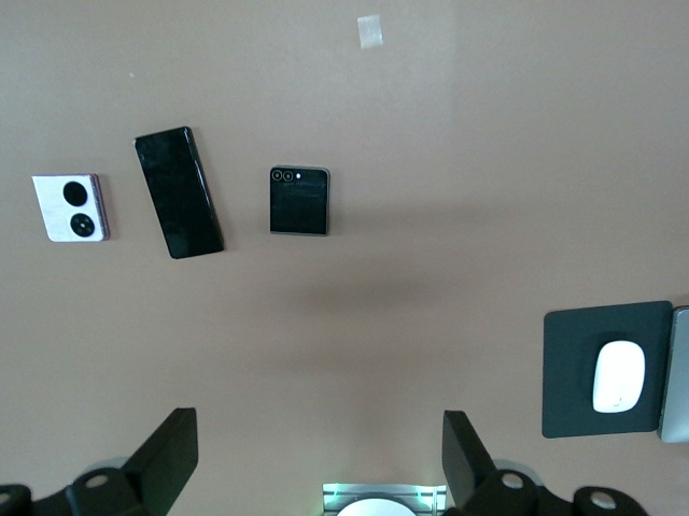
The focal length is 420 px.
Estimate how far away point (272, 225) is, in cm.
52.7
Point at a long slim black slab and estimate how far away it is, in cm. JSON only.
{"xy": [178, 192], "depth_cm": 51.4}
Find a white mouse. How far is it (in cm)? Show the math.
Location: (619, 376)
Edges: (594, 374), (644, 380)
Span in pixels = sqrt((644 - 594)**2 + (380 - 374)**2) = 50 px
Physical span ~ 6.4 cm
Depth = focal length * physical span / span in pixels = 420 * 6.4 / 50 = 53.8 cm
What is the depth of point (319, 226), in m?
0.522
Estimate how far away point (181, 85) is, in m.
0.482
